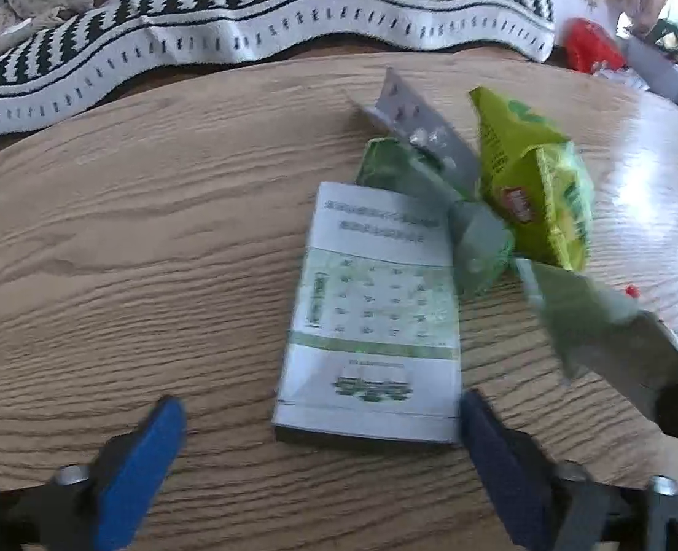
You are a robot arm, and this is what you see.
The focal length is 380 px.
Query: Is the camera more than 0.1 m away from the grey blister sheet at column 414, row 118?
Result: yes
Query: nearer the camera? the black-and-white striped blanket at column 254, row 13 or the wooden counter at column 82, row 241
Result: the wooden counter
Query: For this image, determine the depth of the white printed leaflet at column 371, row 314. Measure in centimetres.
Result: approx. 12.4 cm
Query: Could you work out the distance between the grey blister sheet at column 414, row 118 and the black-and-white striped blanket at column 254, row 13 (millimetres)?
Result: approx. 656 mm
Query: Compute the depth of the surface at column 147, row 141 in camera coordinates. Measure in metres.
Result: approx. 0.227 m
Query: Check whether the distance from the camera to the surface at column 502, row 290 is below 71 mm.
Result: no
